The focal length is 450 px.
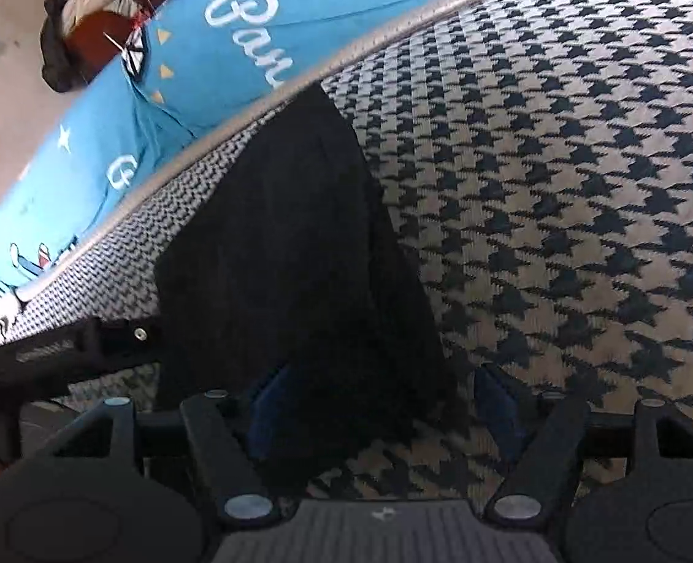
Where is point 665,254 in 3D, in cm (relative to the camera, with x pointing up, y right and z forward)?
(0.9, 12.1, 14.3)

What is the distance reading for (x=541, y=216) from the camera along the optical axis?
0.19 metres

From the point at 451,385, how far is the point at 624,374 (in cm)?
6.8

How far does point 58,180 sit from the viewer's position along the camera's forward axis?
0.64 m

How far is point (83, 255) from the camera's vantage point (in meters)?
0.66

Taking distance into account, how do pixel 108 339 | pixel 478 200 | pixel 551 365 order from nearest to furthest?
pixel 551 365
pixel 108 339
pixel 478 200

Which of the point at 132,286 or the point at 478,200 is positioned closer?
the point at 478,200

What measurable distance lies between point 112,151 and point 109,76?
0.359ft

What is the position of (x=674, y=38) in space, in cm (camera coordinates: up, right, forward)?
(14.2, 18.9, 18.7)

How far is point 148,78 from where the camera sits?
19.64 inches

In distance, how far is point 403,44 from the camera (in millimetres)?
373

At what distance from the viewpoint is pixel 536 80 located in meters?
0.24

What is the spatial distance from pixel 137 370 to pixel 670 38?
0.45 metres

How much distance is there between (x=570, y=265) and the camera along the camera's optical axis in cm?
17.1

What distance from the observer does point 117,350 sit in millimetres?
193

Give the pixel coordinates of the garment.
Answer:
(291,262)

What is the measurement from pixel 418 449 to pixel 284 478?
0.07 meters

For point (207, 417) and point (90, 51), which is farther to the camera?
point (90, 51)
